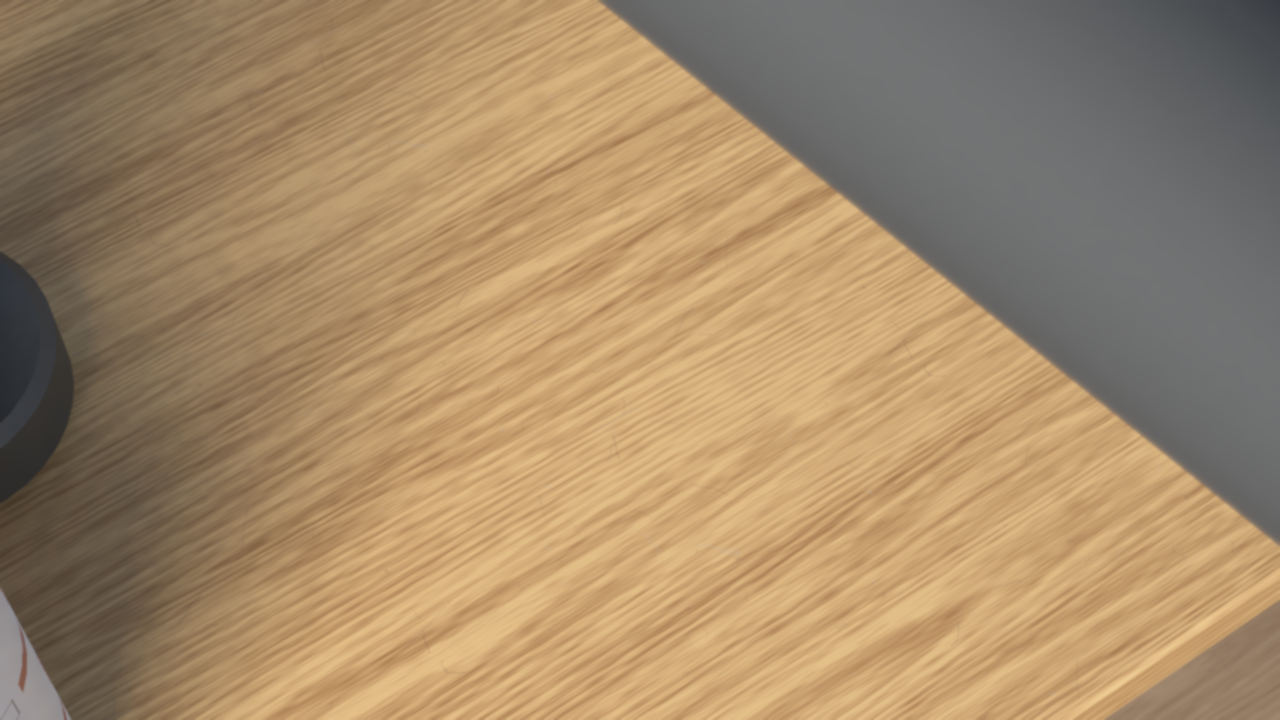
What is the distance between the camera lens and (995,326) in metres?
0.77

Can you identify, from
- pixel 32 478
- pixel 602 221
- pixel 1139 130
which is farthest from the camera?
pixel 602 221

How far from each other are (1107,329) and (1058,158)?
0.02 metres

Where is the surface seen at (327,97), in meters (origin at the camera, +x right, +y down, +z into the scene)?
(-0.105, -0.088, 0.811)

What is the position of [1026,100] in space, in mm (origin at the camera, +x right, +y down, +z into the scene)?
(42, -28, 265)

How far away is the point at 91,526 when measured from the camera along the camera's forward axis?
0.73 meters

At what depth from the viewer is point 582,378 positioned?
2.488 feet

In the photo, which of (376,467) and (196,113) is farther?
(196,113)

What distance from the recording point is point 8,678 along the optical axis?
1.939 feet

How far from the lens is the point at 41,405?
0.72 m

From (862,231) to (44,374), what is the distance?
0.26 meters

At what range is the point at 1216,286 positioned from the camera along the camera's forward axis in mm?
266

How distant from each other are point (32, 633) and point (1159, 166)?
20.40 inches

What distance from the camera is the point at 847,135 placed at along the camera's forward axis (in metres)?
0.28

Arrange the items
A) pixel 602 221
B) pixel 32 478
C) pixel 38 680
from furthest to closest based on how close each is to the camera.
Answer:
1. pixel 602 221
2. pixel 32 478
3. pixel 38 680

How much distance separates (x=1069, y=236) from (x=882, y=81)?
0.089 feet

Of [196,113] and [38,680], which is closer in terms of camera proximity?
[38,680]

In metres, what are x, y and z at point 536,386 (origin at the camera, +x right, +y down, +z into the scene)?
(-0.032, 0.008, 0.757)

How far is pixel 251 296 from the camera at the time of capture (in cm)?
77.2

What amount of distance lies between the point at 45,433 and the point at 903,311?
0.27 meters

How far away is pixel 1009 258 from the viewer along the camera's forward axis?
27.5cm

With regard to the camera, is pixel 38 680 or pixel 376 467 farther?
pixel 376 467

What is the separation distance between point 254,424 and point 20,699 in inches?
6.45
